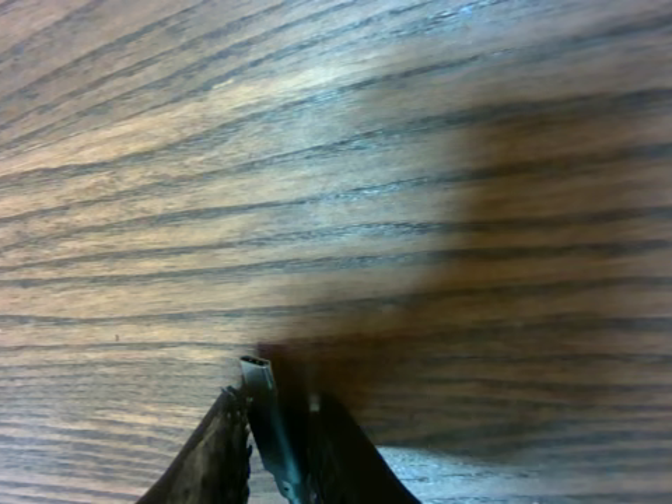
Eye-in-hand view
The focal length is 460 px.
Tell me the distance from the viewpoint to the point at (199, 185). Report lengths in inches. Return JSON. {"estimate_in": 3.5}
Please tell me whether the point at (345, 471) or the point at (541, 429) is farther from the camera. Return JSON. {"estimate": "point at (541, 429)"}
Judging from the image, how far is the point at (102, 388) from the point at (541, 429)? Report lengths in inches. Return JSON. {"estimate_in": 4.0}
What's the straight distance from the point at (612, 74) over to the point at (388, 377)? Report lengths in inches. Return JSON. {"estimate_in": 2.5}
